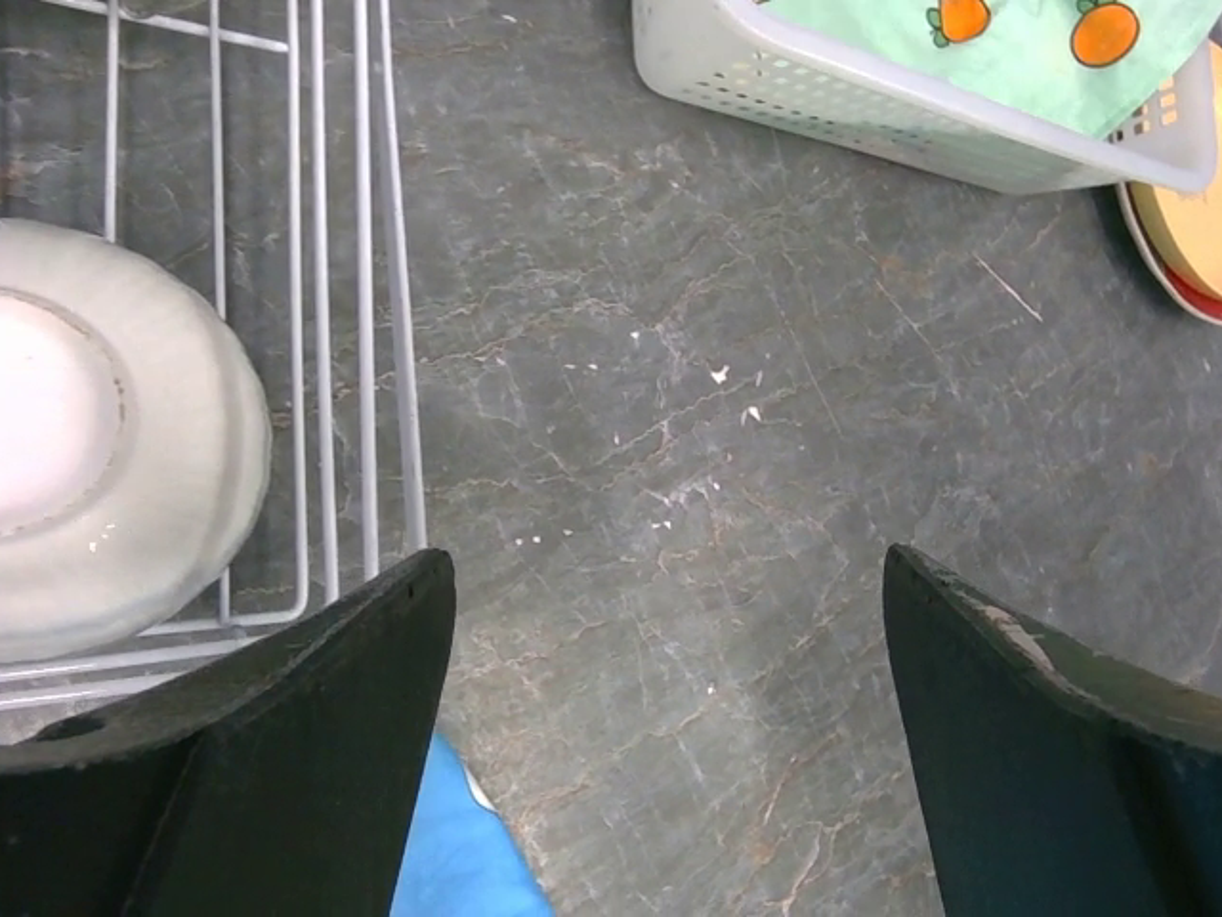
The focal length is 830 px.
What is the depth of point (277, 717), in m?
0.081
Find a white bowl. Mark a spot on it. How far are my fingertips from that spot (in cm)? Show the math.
Where the fingertips would meet: at (665, 564), depth ≈ 14.9 cm
White bowl: at (63, 415), depth ≈ 17.9 cm
Forward = object depth − fingertip depth = 17.9 − 14.9 = 3.0 cm
Right of the fingertips ≈ -13.2 cm
Down from the fingertips ≈ -2.9 cm
Total distance = √(forward² + right² + down²) = √(3.0² + (-13.2)² + (-2.9)²) = 13.8 cm
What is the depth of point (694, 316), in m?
0.382
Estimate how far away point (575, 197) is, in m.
0.358
